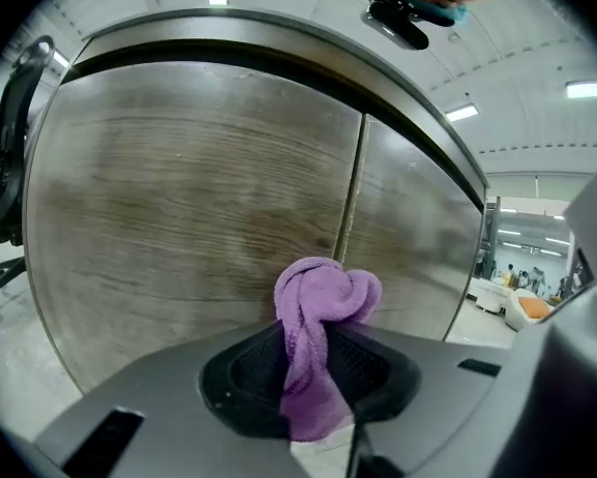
Give me the range from the camera to the point at x=190, y=138. Give it in centimetres. Tell me briefly.
=> I'd say 8.5 cm.
Out of the point at x=305, y=327 and the point at x=364, y=169, which one is the farther away? Tell me briefly.
=> That's the point at x=364, y=169.
Any idea how far the point at x=364, y=169 is from the point at x=431, y=282 in centimetres? Tell me briefly.
=> Straight line: 19.6 cm.
Does the gap between the lens and the point at x=431, y=282 exceed 10 cm? (yes/no)
=> Yes
Okay, the point at x=355, y=292 versus the point at x=254, y=311: which one's closer to the camera? Tell me briefly.
=> The point at x=355, y=292, it seems.
